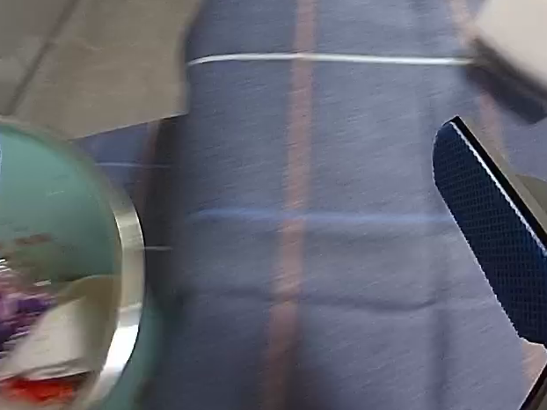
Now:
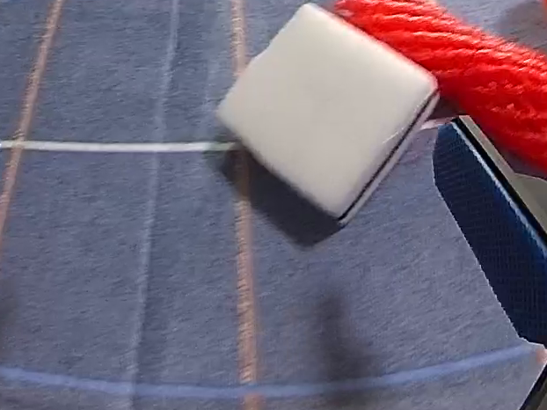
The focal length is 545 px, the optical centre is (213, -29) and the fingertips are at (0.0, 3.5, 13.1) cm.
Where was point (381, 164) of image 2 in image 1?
out of view
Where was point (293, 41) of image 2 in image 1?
out of view
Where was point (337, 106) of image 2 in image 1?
out of view
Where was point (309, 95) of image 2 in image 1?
[534, 16]
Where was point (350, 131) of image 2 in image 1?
out of view
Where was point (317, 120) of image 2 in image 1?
[540, 34]
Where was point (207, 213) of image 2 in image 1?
[463, 101]
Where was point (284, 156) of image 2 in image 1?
[521, 56]
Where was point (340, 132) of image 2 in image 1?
out of view
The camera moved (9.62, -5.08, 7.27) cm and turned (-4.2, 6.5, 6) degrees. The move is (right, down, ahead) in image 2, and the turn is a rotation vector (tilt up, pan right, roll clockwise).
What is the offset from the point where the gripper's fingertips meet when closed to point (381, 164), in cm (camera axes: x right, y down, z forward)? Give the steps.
Same point in image 1: out of view, so can't triangulate
Estimated depth ≈ 15.7 cm
Right of the camera ≈ 5.2 cm
Down from the camera ≈ 6.0 cm
From the fingertips = (right, down, depth) - fingertips = (5.2, 6.0, 15.7) - (0.0, 3.5, 13.1) = (5.2, 2.5, 2.6) cm
Would the fingertips close on that exact spot? no
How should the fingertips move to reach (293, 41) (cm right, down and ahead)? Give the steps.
Same point in image 1: out of view, so can't triangulate
Estimated depth ≈ 18.0 cm
Right of the camera = (x - centre x) * depth / focal length = (293 - 213) * 18.0 / 545 = 2.6 cm
Down from the camera = (y - centre y) * depth / focal length = (41 - (-29)) * 18.0 / 545 = 2.3 cm
From the fingertips = (right, down, depth) - fingertips = (2.6, 2.3, 18.0) - (0.0, 3.5, 13.1) = (2.6, -1.2, 4.9) cm
Would the fingertips close on that exact spot? no
